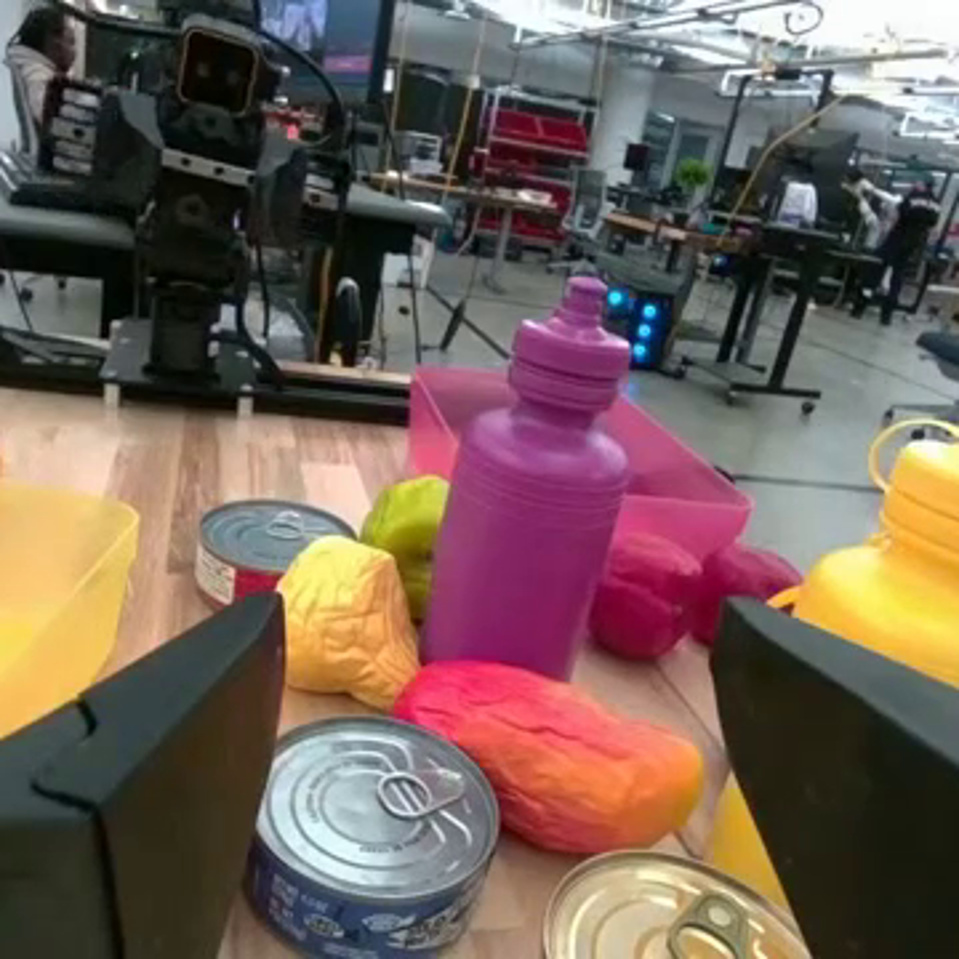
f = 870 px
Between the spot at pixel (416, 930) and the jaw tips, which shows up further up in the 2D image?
the jaw tips
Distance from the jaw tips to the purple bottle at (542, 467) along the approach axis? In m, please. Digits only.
0.237
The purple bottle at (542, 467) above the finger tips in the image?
yes
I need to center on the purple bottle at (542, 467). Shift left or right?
right
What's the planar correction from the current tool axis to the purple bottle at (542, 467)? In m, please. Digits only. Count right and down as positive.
(0.040, 0.063)
